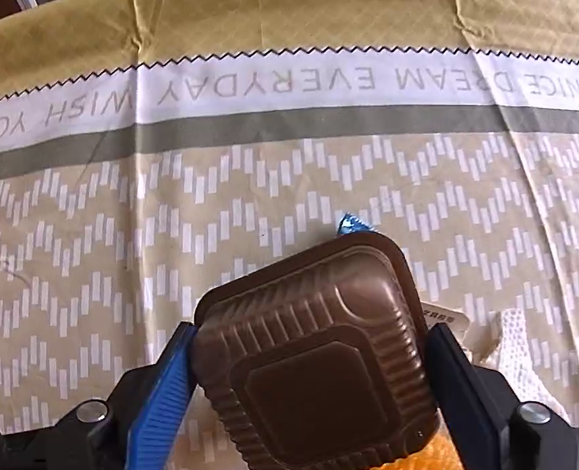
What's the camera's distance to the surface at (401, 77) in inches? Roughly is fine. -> 10 in.
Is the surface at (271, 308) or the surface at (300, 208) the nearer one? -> The surface at (271, 308).
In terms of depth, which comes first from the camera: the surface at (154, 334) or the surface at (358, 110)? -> The surface at (154, 334).
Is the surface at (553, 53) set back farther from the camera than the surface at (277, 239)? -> Yes.
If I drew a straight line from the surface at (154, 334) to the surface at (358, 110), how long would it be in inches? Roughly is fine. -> 7 in.
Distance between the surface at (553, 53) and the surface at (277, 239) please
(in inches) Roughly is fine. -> 11 in.
